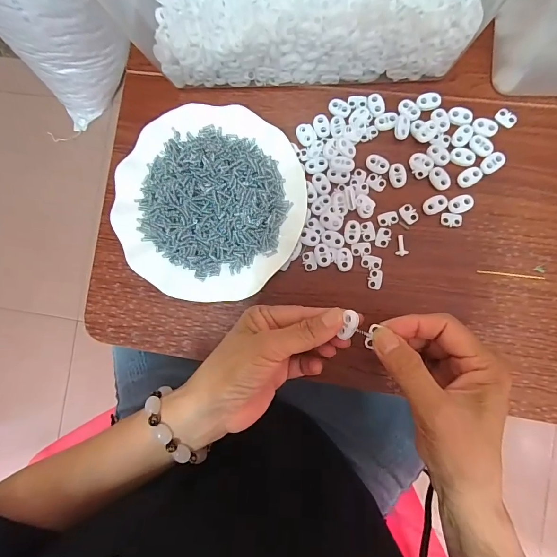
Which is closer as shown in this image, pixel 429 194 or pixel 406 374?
pixel 406 374

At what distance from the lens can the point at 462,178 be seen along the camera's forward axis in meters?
0.326

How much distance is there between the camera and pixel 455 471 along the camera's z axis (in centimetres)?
21.2

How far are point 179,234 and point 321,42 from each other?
20.6 centimetres

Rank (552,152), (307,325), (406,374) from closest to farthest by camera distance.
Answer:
(406,374) < (307,325) < (552,152)

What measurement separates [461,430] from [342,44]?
303mm

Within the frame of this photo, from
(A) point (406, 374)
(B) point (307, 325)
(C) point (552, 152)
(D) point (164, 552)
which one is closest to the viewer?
(A) point (406, 374)

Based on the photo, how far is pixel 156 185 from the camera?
33.6cm

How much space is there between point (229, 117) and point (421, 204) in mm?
205

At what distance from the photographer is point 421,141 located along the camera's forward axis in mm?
330

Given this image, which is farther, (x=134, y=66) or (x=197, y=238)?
(x=134, y=66)

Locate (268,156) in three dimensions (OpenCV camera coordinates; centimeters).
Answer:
(-0.9, -11.7, 33.3)

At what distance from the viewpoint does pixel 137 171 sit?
1.130 feet

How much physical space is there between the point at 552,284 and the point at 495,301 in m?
0.053

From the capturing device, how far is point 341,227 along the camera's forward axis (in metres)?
0.335

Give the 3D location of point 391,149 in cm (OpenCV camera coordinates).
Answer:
(11.0, -12.5, 33.6)

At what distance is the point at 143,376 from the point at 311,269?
29.3 cm

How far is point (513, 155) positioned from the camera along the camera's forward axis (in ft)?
1.061

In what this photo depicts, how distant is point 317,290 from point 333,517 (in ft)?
0.793

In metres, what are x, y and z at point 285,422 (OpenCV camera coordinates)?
(0.008, 0.162, 0.391)

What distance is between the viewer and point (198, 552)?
38.1cm

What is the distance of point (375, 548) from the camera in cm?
35.4
